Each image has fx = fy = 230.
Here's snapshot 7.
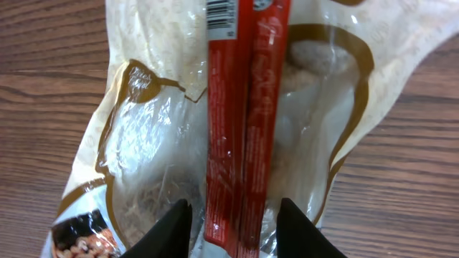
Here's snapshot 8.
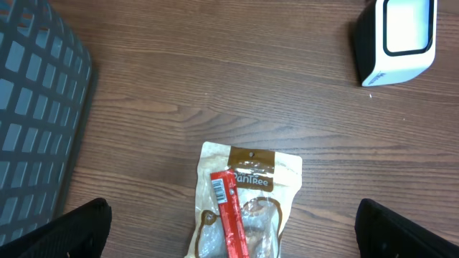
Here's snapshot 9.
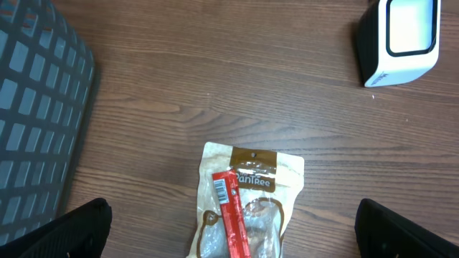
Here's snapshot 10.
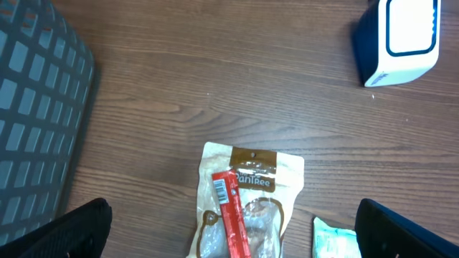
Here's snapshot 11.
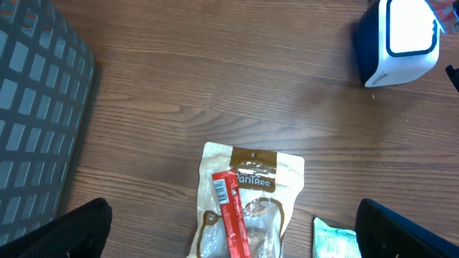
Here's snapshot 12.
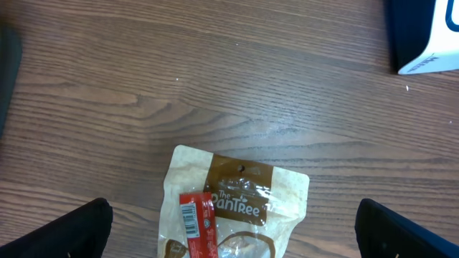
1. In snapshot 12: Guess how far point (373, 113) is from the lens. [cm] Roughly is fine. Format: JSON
{"answer_cm": 27}
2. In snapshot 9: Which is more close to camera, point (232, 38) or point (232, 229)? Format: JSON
{"answer": "point (232, 229)"}
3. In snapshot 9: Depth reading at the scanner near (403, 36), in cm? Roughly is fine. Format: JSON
{"answer_cm": 32}
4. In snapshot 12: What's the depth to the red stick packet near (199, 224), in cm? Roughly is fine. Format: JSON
{"answer_cm": 23}
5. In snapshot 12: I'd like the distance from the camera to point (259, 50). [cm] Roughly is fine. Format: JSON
{"answer_cm": 27}
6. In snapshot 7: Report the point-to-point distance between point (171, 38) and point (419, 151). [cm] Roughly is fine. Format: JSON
{"answer_cm": 13}
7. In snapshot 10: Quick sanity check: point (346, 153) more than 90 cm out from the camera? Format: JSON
{"answer": false}
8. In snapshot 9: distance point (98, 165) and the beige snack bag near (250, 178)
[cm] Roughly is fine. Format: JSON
{"answer_cm": 24}
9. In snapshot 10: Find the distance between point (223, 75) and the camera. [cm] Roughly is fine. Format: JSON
{"answer_cm": 39}
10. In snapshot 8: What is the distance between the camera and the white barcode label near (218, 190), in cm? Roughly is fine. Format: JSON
{"answer_cm": 32}
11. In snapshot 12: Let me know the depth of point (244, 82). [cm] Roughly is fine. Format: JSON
{"answer_cm": 27}
